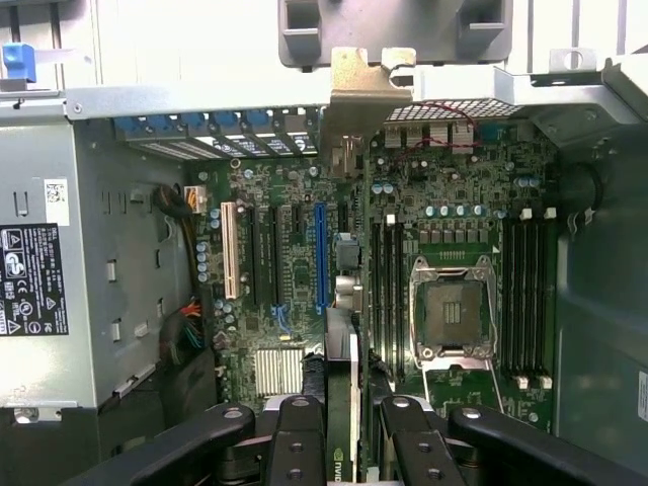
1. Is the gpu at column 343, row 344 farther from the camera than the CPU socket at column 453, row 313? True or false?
false
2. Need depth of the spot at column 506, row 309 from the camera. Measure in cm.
35.3
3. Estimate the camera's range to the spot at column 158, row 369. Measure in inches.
11.6
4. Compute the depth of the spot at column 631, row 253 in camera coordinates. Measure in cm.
25.6
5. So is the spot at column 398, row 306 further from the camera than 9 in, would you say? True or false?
true
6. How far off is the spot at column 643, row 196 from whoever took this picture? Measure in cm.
24.1
